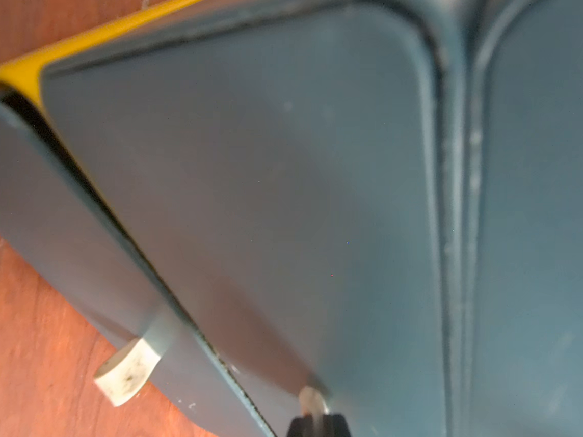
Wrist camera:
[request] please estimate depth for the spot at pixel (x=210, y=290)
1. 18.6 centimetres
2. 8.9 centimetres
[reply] 2.
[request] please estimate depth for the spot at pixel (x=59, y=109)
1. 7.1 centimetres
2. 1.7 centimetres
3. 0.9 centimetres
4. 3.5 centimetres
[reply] 1.
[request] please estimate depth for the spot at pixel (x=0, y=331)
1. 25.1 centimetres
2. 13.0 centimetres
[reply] 2.
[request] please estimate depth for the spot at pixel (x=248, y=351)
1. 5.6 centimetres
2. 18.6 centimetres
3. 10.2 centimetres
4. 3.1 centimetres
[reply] 3.
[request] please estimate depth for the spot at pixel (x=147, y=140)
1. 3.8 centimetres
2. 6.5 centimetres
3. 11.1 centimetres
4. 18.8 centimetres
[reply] 2.
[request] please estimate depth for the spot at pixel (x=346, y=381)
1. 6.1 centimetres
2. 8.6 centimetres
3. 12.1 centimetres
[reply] 2.
